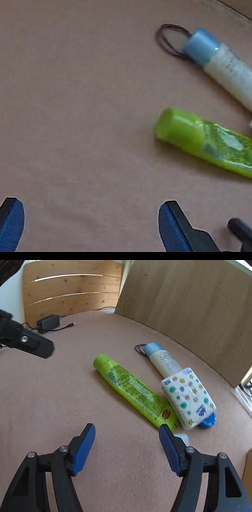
Question: Estimate the camera's range to the green tube at x=218, y=146. Use centimetres.
Answer: Around 21.6 cm

Question: Checking: how far is the point at x=218, y=91 from the point at x=131, y=225 (centimetres)?
Answer: Around 16.7 cm

Question: From the camera, how far is the point at x=10, y=155 (centimetres)?
Answer: Around 16.8 cm

Question: Tell me the distance from the viewpoint to the point at x=3, y=90. Use centimetres.
Answer: Around 18.9 cm

Question: Between the point at x=70, y=114 and the green tube at x=218, y=146, how far is it (centimetres)?
Answer: Around 12.1 cm

